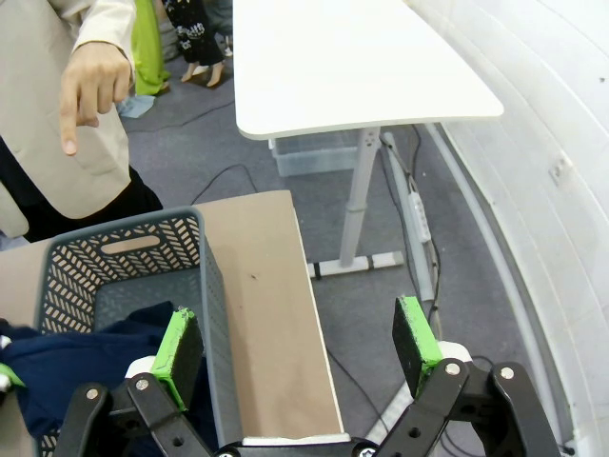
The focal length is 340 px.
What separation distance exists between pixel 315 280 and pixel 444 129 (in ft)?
3.673

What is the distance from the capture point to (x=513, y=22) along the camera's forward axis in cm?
98.5

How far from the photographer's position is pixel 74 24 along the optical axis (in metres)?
0.432

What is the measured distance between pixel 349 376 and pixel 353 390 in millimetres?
56

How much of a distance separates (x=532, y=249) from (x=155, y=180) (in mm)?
1837

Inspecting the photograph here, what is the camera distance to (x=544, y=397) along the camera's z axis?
1058 millimetres

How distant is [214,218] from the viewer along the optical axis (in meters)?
0.511

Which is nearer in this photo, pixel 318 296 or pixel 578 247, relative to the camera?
pixel 578 247

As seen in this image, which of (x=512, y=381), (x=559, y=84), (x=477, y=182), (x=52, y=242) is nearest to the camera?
(x=512, y=381)

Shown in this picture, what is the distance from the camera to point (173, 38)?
229.7 cm

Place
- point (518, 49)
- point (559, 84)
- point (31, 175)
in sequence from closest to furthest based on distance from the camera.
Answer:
point (31, 175), point (559, 84), point (518, 49)

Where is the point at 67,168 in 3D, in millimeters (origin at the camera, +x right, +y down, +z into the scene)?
(-479, -134, 576)

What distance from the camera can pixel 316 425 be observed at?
14.12 inches

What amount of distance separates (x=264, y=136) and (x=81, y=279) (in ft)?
1.293

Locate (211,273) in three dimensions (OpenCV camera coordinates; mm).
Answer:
(-102, 42, 370)

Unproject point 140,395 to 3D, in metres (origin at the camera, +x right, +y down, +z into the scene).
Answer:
(-0.047, 0.045, 0.084)

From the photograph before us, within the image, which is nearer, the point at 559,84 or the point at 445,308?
the point at 559,84

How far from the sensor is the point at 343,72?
70.6 centimetres

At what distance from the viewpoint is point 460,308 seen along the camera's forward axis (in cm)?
132.0

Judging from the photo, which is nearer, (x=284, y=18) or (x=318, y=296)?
(x=284, y=18)

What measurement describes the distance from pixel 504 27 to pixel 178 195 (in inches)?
66.42

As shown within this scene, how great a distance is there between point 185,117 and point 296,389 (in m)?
1.976

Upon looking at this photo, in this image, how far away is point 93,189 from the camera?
0.644 metres
